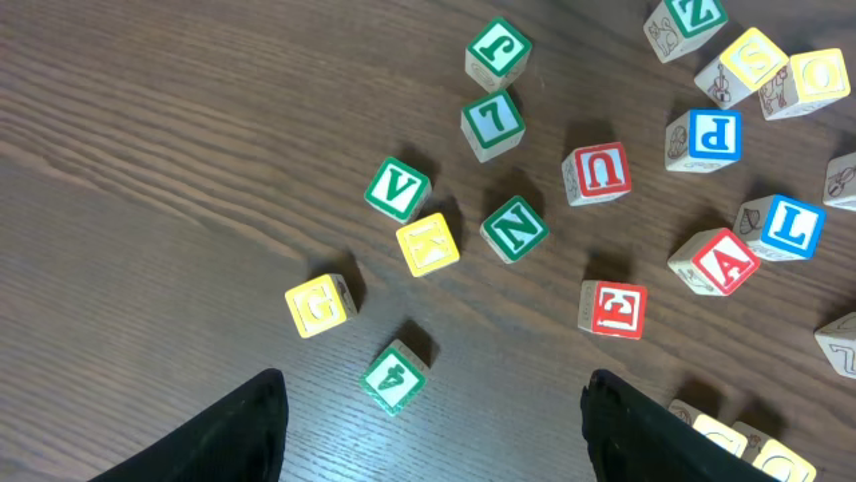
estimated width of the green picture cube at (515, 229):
3cm
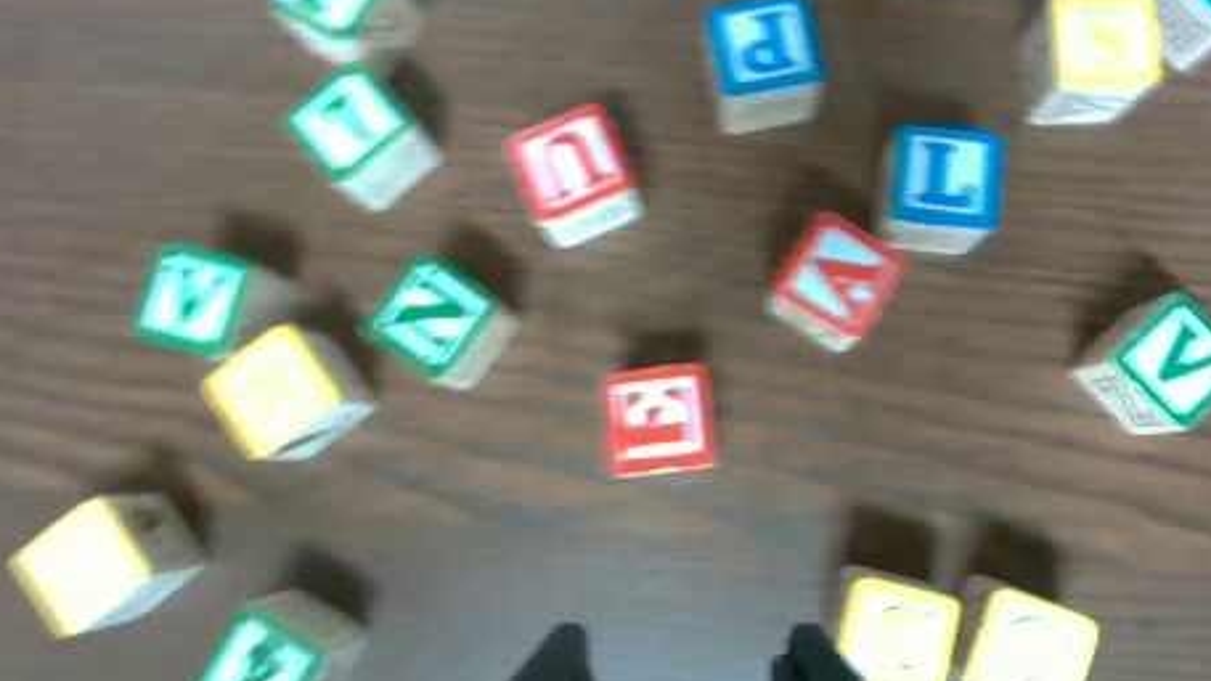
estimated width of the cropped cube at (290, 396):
4cm
